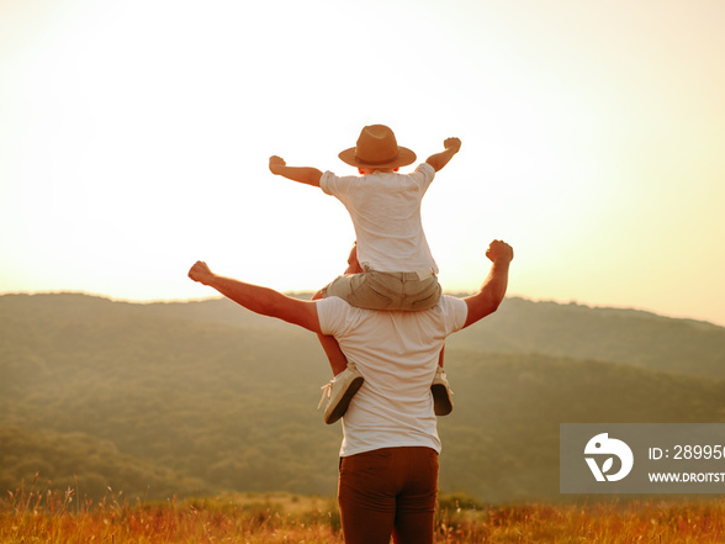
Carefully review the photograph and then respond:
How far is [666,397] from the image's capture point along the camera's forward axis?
71.8 m

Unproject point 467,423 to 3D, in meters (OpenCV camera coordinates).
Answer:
(10.21, 14.68, 68.66)

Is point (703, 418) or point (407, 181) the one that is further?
point (703, 418)

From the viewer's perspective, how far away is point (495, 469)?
60.2 metres

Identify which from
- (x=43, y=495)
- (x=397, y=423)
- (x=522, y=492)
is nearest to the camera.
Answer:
(x=397, y=423)

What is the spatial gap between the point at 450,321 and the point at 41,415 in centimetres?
7222

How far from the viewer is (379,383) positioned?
3503mm

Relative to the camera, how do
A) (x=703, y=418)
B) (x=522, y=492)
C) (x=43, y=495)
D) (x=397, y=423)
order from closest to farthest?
(x=397, y=423) → (x=43, y=495) → (x=522, y=492) → (x=703, y=418)

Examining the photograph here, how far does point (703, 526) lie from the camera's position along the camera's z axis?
8812 mm

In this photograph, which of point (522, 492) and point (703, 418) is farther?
point (703, 418)

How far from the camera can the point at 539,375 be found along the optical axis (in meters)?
76.1

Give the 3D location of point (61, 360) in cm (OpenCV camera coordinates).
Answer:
(-3236, 954, 7635)

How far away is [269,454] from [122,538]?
187 feet

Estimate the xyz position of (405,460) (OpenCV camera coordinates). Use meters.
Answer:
(0.20, 0.90, 3.39)

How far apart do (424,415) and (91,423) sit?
6993 cm

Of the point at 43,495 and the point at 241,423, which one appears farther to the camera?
the point at 241,423

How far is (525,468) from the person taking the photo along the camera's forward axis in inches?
2430

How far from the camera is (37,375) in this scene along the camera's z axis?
74.6m

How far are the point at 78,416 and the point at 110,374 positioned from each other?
9.53m

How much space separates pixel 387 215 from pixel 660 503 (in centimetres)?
955

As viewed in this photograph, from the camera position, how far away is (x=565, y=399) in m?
71.8

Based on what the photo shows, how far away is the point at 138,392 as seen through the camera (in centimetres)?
7286

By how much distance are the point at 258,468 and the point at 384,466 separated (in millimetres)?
60837
